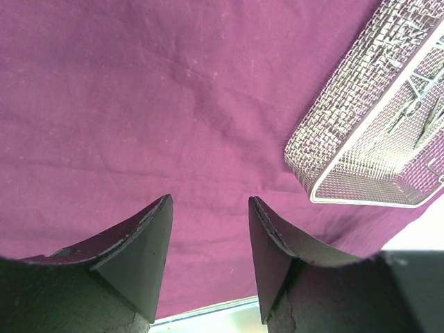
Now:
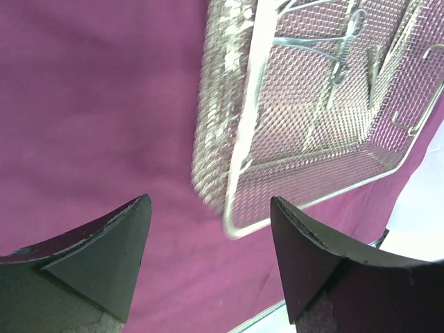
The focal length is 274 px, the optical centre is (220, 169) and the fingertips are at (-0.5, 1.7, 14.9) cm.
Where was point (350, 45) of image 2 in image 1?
[430, 89]
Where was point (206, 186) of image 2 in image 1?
[302, 155]
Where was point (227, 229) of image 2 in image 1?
[311, 195]
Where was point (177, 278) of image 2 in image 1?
[222, 230]
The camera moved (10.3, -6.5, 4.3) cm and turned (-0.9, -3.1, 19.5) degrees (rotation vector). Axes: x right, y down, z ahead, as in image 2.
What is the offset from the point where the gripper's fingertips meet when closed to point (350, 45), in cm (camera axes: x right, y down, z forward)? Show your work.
In image 1: (430, 89)
Lens distortion: small
Without the rotation = (430, 89) rotated by (0.9, 3.1, -19.5) degrees = (414, 10)
Shift in x = 414 - 350 = 64 px
Pixels from centre = 414 - 220 = 194 px
Depth = (focal length × move right - pixels from centre × move ahead) / shift = (274 × 10.3 - 194 × 4.3) / 64 = (2822.2 - 834.2) / 64 = 1988 / 64 = 31.1 cm
Right of the camera ≈ 15.0 cm
Down from the camera ≈ -14.3 cm
From the fingertips = (right, down, depth) - fingertips = (15.0, -14.3, 31.1) - (-0.5, 1.7, 14.9) = (15.5, -16.0, 16.2) cm
Between the fingers? no
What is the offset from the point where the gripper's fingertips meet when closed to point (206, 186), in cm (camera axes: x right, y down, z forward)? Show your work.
In image 1: (302, 155)
Lens distortion: small
Without the rotation = (302, 155) rotated by (0.9, 3.1, -19.5) degrees = (308, 121)
Shift in x = 308 - 206 = 102 px
Pixels from centre = 308 - 220 = 88 px
Depth = (focal length × move right - pixels from centre × move ahead) / shift = (274 × 10.3 - 88 × 4.3) / 102 = (2822.2 - 378.4) / 102 = 2443.8 / 102 = 24.0 cm
Right of the camera = (x - centre x) × depth / focal length = (206 - 220) × 24.0 / 274 = -1.2 cm
Down from the camera = (y - centre y) × depth / focal length = (186 - 169) × 24.0 / 274 = 1.5 cm
From the fingertips = (right, down, depth) - fingertips = (-1.2, 1.5, 24.0) - (-0.5, 1.7, 14.9) = (-0.7, -0.2, 9.1) cm
Between the fingers? no
